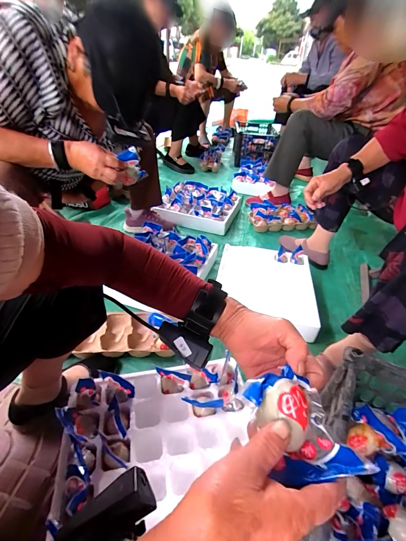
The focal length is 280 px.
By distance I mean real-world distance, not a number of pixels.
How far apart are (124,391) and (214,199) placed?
1.011m

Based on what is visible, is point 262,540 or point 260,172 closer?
point 262,540

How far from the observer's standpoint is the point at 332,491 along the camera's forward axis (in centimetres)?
20.9

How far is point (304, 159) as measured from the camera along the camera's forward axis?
1.825 meters

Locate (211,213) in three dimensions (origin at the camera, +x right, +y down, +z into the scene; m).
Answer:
(0.040, -0.265, 1.288)

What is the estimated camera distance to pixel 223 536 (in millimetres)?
167

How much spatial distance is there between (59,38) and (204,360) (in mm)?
694

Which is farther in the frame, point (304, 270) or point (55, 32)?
point (304, 270)

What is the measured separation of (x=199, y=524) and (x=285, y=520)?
0.056m

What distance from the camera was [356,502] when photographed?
44.0 centimetres

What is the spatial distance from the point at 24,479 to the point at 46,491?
0.179 ft

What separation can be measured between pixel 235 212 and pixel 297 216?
1.037 ft

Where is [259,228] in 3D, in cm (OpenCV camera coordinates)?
(26.6, -19.7, 130.2)

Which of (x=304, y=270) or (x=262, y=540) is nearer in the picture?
(x=262, y=540)

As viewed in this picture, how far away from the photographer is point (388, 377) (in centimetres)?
49.1

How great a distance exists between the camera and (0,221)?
192 millimetres

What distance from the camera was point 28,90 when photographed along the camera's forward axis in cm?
60.9

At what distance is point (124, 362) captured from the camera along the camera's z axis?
0.732m

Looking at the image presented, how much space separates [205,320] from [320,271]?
893mm

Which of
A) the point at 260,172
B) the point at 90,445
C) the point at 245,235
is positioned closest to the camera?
the point at 90,445

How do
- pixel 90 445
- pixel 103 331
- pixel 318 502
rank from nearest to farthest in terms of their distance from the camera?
pixel 318 502
pixel 90 445
pixel 103 331

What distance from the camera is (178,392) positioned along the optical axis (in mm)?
602

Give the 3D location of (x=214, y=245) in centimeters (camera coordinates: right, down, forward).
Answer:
(4.5, -9.7, 105.7)
